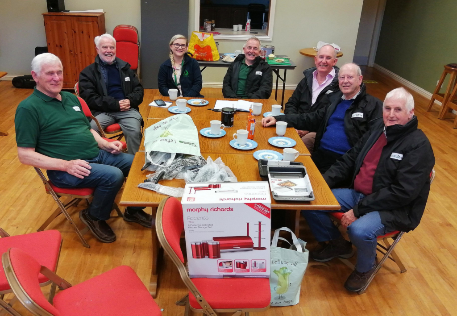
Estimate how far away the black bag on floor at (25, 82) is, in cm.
592.2
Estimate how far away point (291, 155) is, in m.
2.273
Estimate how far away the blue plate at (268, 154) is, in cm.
236.7
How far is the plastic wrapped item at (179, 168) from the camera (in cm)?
212.7
